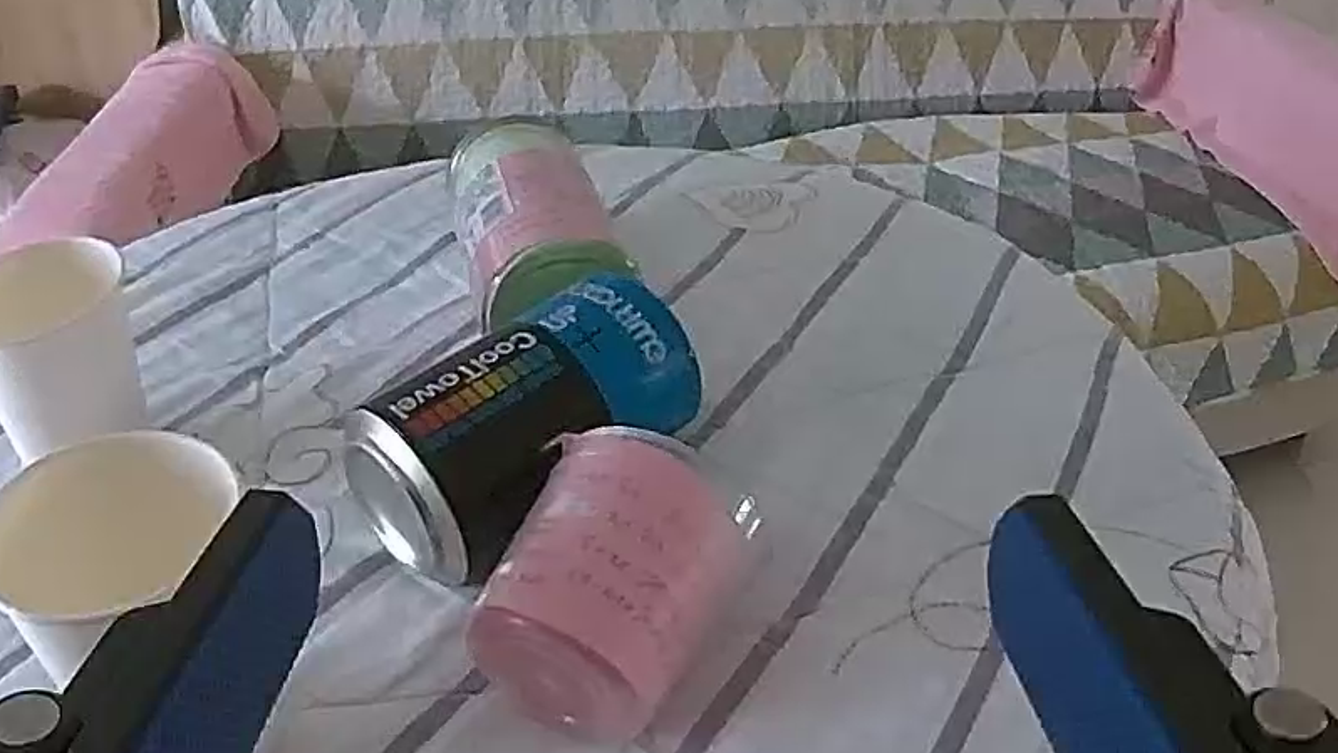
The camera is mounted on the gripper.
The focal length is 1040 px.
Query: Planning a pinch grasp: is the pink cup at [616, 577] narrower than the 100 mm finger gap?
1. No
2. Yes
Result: 2
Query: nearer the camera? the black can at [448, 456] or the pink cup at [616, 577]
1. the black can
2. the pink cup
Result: 2
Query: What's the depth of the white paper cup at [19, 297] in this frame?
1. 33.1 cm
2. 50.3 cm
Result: 1
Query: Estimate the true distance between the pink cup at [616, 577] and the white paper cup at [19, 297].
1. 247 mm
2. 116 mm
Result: 1
